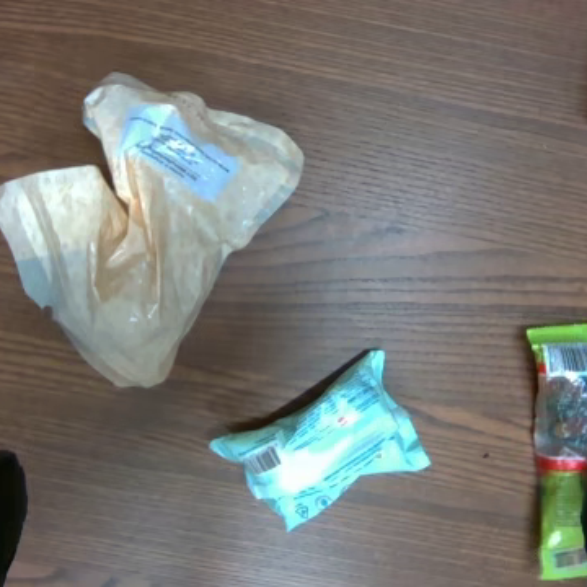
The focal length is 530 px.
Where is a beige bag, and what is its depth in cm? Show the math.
Position in the image: (119, 255)
Edges: (56, 319), (203, 103)
Size in the image = sqrt((203 - 56)^2 + (319 - 103)^2) = 261 px
Real size ≈ 15.9 cm
Distance from the camera = focal length * real size / size in the image = 530 * 15.9 / 261 = 32.3 cm
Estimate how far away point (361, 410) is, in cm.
34.3
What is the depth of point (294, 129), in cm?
36.6
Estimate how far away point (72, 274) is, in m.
0.306
